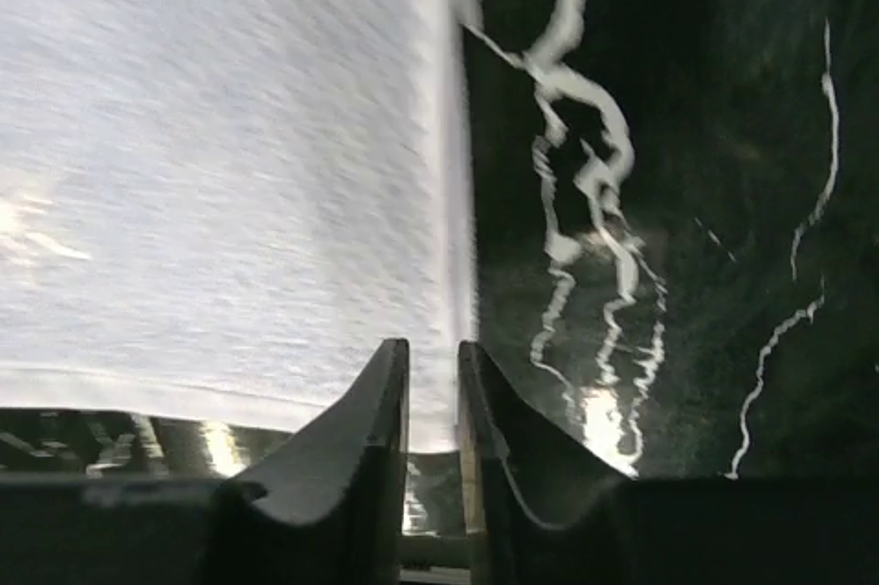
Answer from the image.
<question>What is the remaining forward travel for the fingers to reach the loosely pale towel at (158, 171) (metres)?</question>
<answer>About 0.047 m along the axis.</answer>
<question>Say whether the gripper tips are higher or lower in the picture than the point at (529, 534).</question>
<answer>The gripper tips are higher in the picture.</answer>
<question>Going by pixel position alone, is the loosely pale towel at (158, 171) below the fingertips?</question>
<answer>No.</answer>
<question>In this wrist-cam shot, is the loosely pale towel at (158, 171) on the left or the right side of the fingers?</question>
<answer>I'm going with left.</answer>
